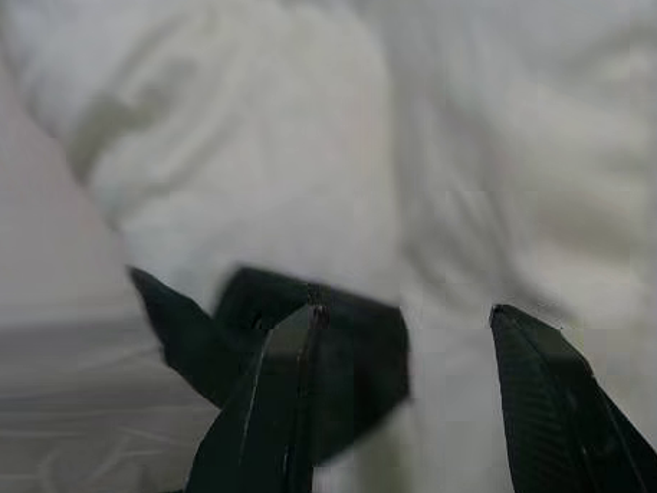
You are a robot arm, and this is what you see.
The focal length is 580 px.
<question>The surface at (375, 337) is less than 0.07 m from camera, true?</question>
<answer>nope</answer>
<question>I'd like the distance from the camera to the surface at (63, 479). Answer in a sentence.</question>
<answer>It's about 0.389 m away.</answer>
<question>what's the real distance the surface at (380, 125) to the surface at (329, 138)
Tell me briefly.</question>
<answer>Straight line: 0.017 m.</answer>
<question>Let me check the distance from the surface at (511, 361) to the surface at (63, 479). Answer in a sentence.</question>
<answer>They're about 0.379 m apart.</answer>
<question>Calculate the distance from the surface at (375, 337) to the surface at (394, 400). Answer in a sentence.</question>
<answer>They're about 0.016 m apart.</answer>
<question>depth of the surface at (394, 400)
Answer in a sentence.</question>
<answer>It's about 0.140 m away.</answer>
